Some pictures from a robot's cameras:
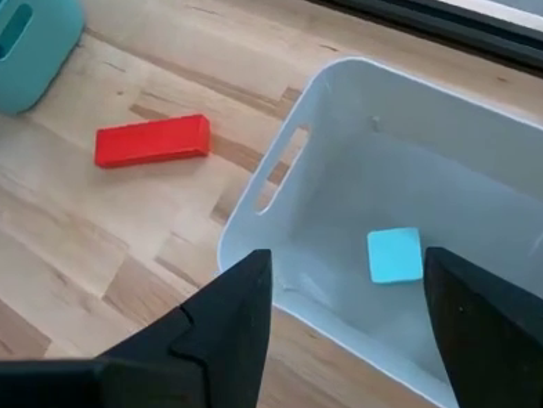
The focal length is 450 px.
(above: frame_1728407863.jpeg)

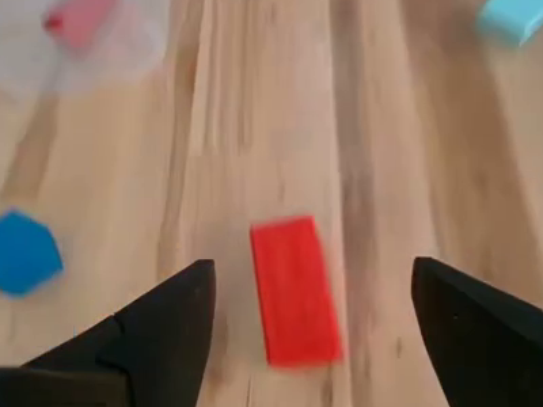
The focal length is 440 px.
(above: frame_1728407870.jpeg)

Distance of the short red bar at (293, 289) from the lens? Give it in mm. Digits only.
184

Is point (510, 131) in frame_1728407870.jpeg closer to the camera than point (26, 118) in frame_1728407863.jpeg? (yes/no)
yes

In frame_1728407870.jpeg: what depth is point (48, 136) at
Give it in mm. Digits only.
293

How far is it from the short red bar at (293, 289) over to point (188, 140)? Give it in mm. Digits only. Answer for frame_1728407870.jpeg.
125

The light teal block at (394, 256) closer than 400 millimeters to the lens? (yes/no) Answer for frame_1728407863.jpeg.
yes

